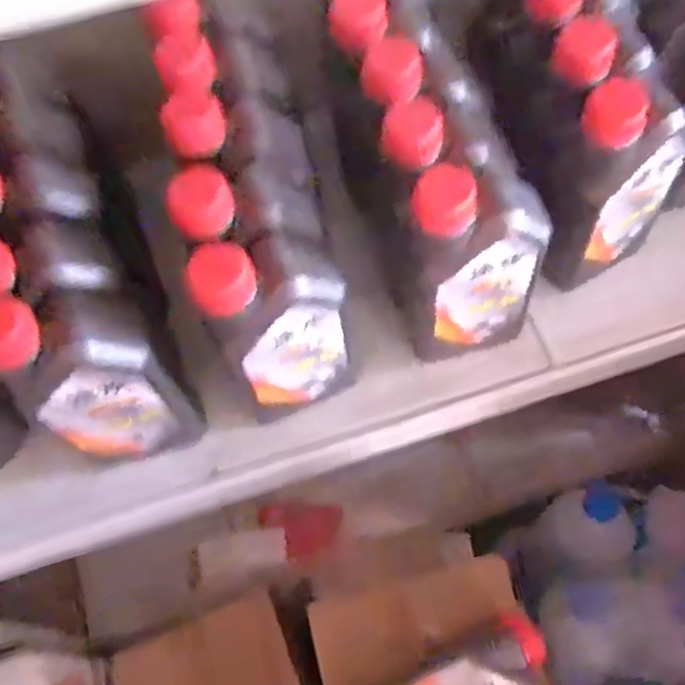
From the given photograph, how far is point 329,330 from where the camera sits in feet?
2.009

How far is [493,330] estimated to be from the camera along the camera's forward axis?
699mm

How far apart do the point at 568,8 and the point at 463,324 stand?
0.890 feet

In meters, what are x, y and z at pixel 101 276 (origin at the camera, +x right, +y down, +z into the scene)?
(-0.182, -0.049, 0.587)

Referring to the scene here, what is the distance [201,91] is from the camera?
2.000 feet

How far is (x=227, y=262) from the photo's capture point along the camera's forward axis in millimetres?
513

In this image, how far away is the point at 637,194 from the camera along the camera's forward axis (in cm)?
62.8

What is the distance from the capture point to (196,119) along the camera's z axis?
601mm

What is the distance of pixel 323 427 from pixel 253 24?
47.6cm

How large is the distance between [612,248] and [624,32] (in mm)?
186

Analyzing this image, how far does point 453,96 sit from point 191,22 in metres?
0.217

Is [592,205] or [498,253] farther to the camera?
[592,205]

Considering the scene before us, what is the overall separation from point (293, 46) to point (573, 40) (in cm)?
23.1

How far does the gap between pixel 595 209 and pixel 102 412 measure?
452 mm

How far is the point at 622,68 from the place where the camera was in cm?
62.5

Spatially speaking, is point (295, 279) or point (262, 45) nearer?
point (295, 279)

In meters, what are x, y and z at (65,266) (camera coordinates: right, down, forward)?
(-0.206, -0.056, 0.579)

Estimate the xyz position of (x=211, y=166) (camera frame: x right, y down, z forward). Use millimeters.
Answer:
(-95, -130, 574)

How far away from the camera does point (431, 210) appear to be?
0.546m

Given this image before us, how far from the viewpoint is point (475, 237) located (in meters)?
0.555
